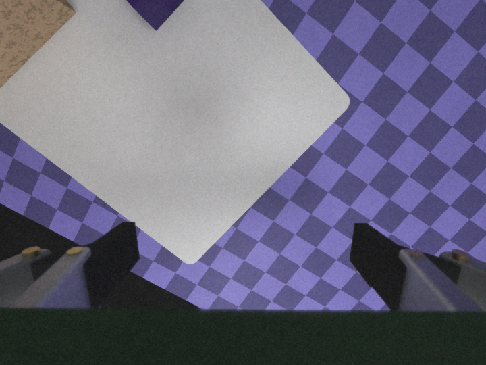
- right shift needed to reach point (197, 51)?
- no
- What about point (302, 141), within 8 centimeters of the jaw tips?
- no
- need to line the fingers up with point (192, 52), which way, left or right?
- left
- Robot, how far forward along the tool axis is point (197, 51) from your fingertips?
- roughly 13 centimeters
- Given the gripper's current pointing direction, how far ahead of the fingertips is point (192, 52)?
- roughly 13 centimeters
